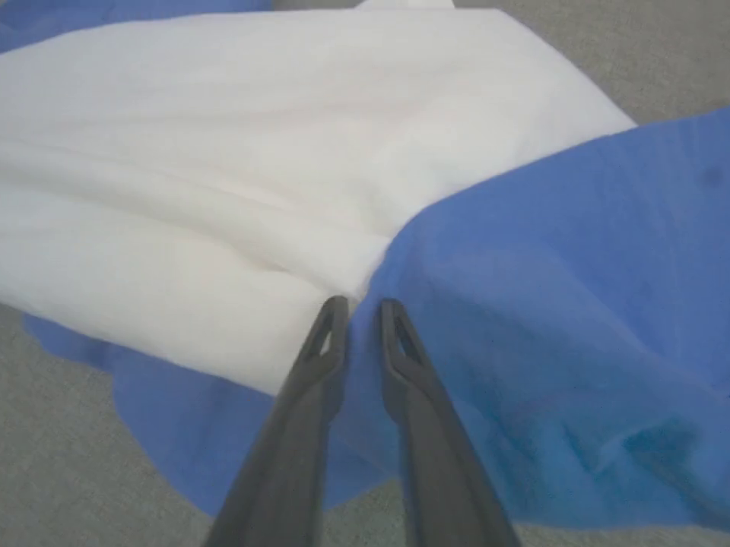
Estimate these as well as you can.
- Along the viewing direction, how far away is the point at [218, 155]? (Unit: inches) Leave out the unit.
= 5.7
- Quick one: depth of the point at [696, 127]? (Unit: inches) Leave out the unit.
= 6.3
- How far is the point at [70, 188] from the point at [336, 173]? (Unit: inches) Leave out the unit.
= 4.2
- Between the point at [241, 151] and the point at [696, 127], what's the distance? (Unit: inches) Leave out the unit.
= 7.5
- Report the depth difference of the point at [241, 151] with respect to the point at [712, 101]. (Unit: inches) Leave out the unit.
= -1.1
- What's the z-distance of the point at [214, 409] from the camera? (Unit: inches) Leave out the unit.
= 5.3
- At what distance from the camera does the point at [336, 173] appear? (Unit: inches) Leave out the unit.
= 5.6
